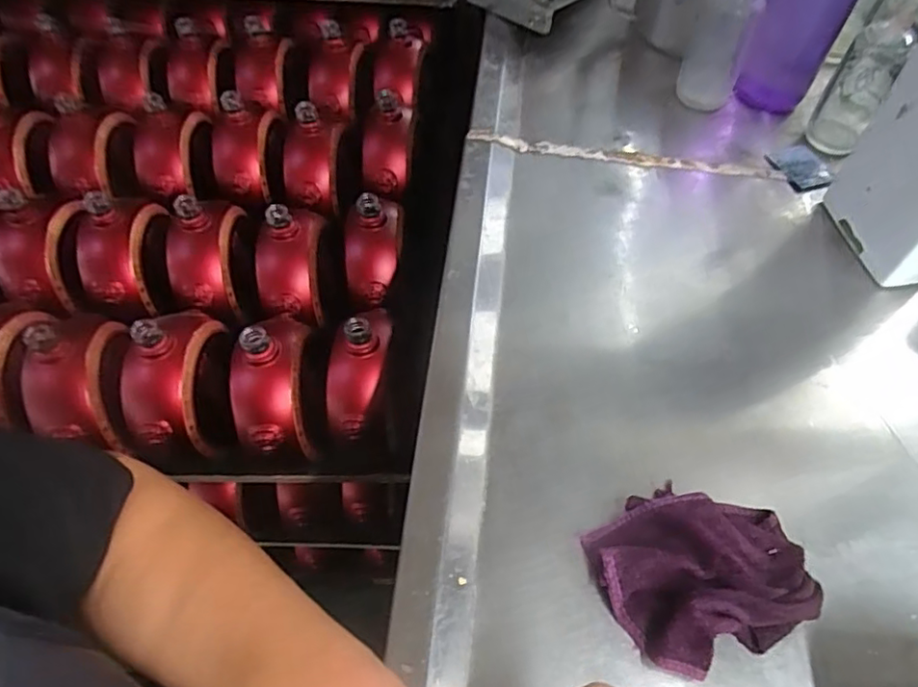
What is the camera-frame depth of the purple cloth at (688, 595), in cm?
33.8
